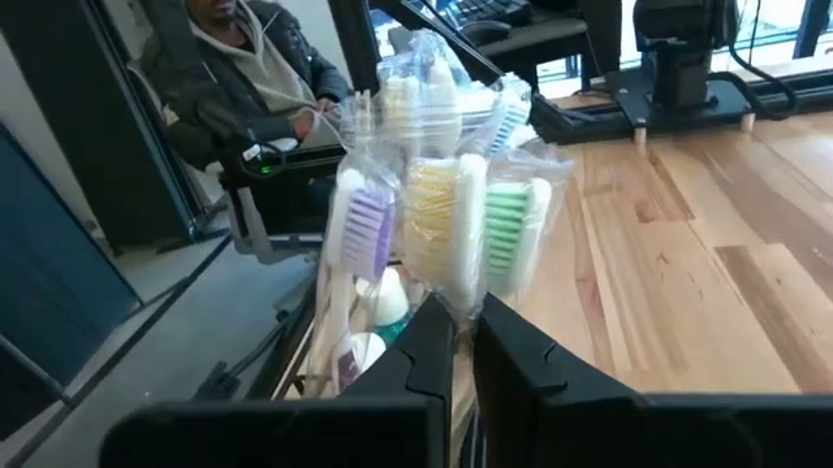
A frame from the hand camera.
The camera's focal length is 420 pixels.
how long is the thing, the toothbrush located at (447, 181)
In centimeters, please. Digits only.

3.0

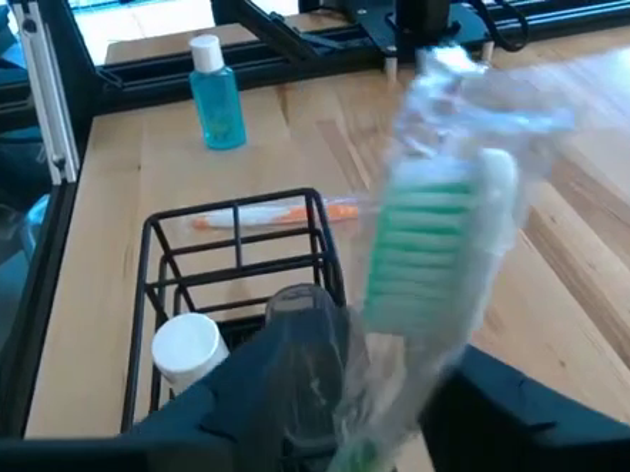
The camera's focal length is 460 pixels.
how long is the thing, the small blue bottle located at (213, 84)
In centimeters, please. Digits only.

9.2

